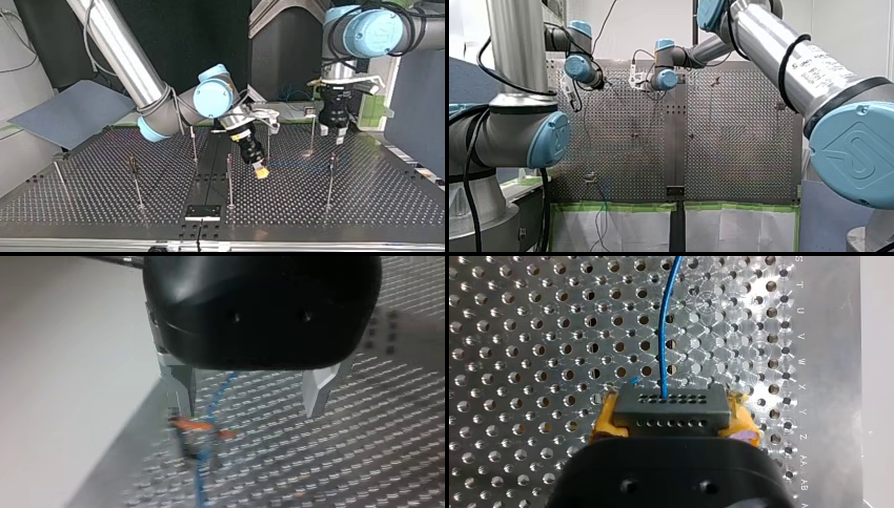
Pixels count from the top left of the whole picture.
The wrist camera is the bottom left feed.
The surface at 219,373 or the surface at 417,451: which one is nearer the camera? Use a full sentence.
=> Of the surface at 219,373 and the surface at 417,451, the one in front from the camera's view is the surface at 417,451.
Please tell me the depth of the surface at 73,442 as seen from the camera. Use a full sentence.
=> The camera is separated from the surface at 73,442 by 361 mm.
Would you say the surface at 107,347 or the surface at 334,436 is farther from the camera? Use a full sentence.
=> Comparing the surface at 334,436 and the surface at 107,347, the more distant object is the surface at 107,347.
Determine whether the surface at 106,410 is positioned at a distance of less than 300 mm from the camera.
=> No
